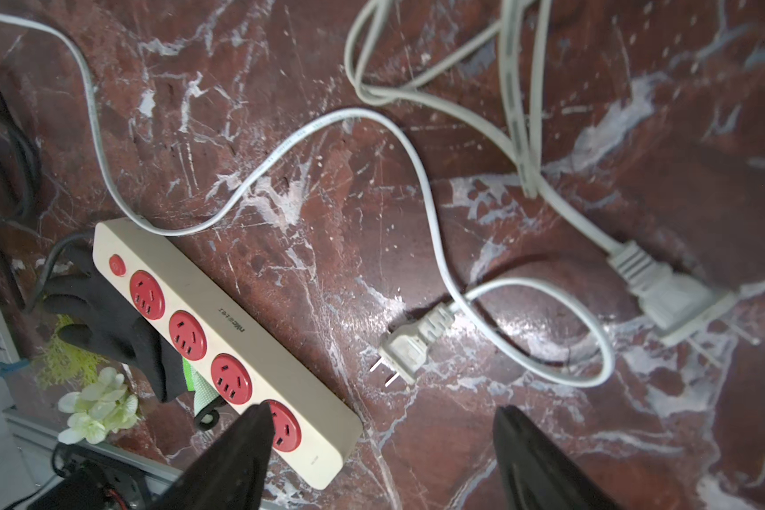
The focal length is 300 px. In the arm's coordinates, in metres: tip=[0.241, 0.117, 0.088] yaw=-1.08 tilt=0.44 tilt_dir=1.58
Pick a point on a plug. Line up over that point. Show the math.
Plug: at (403, 350)
Where the gripper would land: (435, 310)
Offset right in the picture ≈ -0.015 m
Offset up in the picture ≈ -0.022 m
Picture right, in the arm's axes = (cos(yaw), sin(yaw)) = (cos(-1.08), sin(-1.08)) = (0.471, -0.882)
Picture up, in the arm's axes = (-sin(yaw), cos(yaw)) = (0.882, 0.471)
Move = offset right * picture right + offset up * picture up = -0.015 * (0.471, -0.882) + (-0.022) * (0.882, 0.471) = (-0.026, 0.003) m
Target = tip + move = (0.241, 0.117) + (-0.026, 0.003) = (0.215, 0.120) m
Length of the move = sqrt((-0.026)^2 + 0.003^2) = 0.026 m
Lined up before the move (within 0.02 m)? 0.026 >= 0.02, so no
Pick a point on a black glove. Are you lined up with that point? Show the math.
Black glove: at (117, 334)
Where the gripper would land: (435, 310)
Offset right in the picture ≈ -0.306 m
Offset up in the picture ≈ -0.079 m
Picture right, in the arm's axes = (cos(yaw), sin(yaw)) = (cos(-1.08), sin(-1.08)) = (0.471, -0.882)
Picture up, in the arm's axes = (-sin(yaw), cos(yaw)) = (0.882, 0.471)
Move = offset right * picture right + offset up * picture up = -0.306 * (0.471, -0.882) + (-0.079) * (0.882, 0.471) = (-0.214, 0.233) m
Target = tip + move = (0.241, 0.117) + (-0.214, 0.233) = (0.027, 0.350) m
Length of the move = sqrt((-0.214)^2 + 0.233^2) = 0.316 m
Lined up (within 0.02 m)? 0.316 >= 0.02, so no
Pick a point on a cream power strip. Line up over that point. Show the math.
Cream power strip: at (226, 345)
Where the gripper would land: (435, 310)
Offset right in the picture ≈ -0.136 m
Offset up in the picture ≈ -0.040 m
Picture right, in the arm's axes = (cos(yaw), sin(yaw)) = (cos(-1.08), sin(-1.08)) = (0.471, -0.882)
Picture up, in the arm's axes = (-sin(yaw), cos(yaw)) = (0.882, 0.471)
Move = offset right * picture right + offset up * picture up = -0.136 * (0.471, -0.882) + (-0.040) * (0.882, 0.471) = (-0.099, 0.101) m
Target = tip + move = (0.241, 0.117) + (-0.099, 0.101) = (0.142, 0.218) m
Length of the move = sqrt((-0.099)^2 + 0.101^2) = 0.141 m
Lined up before the move (within 0.02 m)? 0.141 >= 0.02, so no
